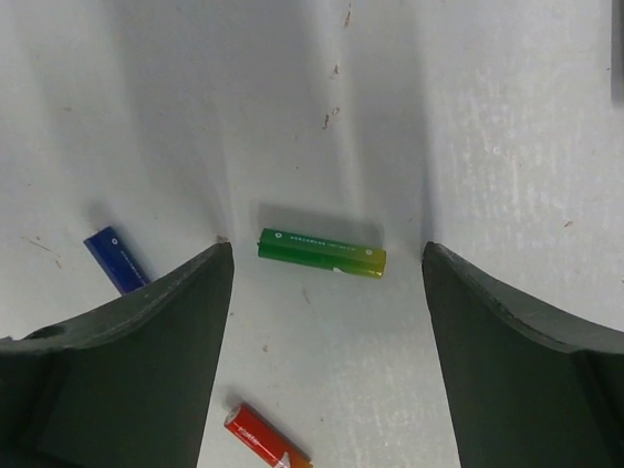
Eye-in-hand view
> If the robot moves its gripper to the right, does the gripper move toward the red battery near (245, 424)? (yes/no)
No
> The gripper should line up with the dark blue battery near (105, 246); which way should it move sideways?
left
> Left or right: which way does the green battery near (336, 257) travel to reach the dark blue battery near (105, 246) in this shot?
left
